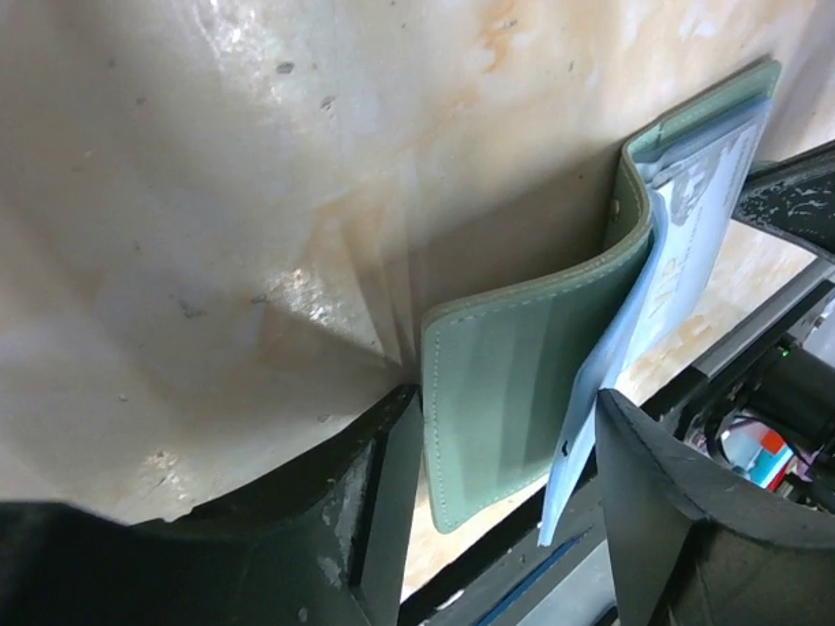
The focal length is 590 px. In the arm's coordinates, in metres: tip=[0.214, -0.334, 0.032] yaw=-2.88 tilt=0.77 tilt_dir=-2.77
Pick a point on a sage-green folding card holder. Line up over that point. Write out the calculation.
Sage-green folding card holder: pixel (517, 368)
Where the gripper would land: (505, 403)
Offset right in the picture: about 0.003 m
Offset up in the picture: about 0.012 m
Picture right, in the arm's axes = (cos(yaw), sin(yaw)) = (cos(-2.88), sin(-2.88)) = (-0.966, -0.259)
Picture up, in the arm's axes = (-sin(yaw), cos(yaw)) = (0.259, -0.966)
Move = offset right * picture right + offset up * picture up = 0.003 * (-0.966, -0.259) + 0.012 * (0.259, -0.966) = (0.000, -0.012) m
Target = tip + move = (0.214, -0.334) + (0.000, -0.012) = (0.214, -0.346) m
Length of the move = sqrt(0.000^2 + (-0.012)^2) = 0.012 m
Already lined up (within 0.02 m)? 0.012 < 0.02, so yes
